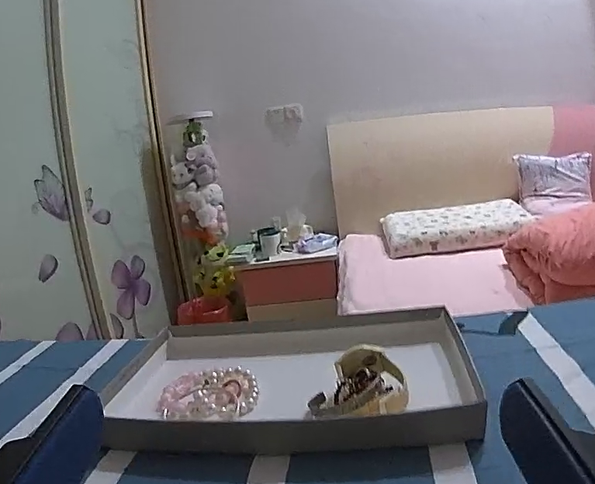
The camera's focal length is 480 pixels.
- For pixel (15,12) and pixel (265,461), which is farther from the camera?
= pixel (15,12)
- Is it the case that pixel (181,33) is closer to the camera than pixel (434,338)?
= no
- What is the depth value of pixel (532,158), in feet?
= 7.0
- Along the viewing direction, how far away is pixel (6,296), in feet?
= 4.0
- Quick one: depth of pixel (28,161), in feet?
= 4.6
